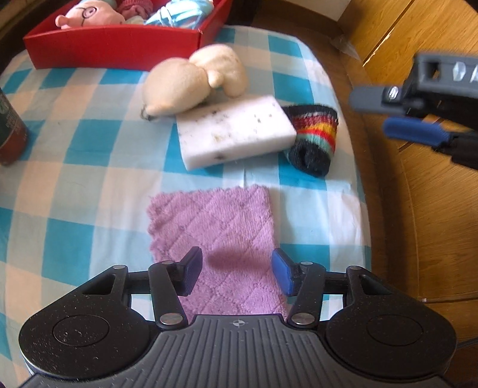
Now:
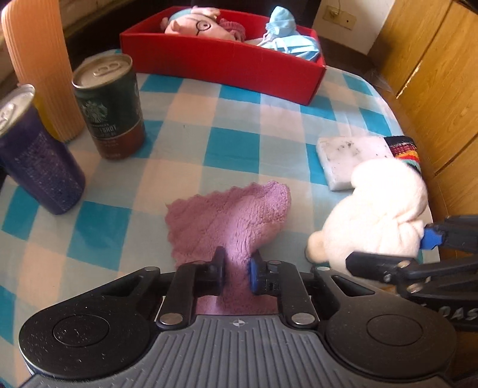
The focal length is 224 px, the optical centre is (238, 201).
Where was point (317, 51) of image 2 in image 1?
[201, 14]
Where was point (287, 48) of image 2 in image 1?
[171, 17]
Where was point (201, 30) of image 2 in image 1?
[86, 18]
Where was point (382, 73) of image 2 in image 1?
[350, 40]
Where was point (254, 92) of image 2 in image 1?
[137, 70]
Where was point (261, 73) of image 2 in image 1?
[136, 51]
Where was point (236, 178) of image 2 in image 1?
[86, 173]
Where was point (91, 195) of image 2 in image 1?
out of view
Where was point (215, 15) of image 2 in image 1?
out of view
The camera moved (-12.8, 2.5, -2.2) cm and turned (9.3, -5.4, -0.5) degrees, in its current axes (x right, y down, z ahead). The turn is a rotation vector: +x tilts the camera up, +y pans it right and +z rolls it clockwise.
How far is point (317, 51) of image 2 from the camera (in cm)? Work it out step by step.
In image 1: (201, 14)
Lens distortion: too large to triangulate
Depth ≈ 23.7 cm
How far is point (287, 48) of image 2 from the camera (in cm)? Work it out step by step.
In image 1: (171, 17)
Lens distortion: too large to triangulate
Depth ≈ 25.3 cm
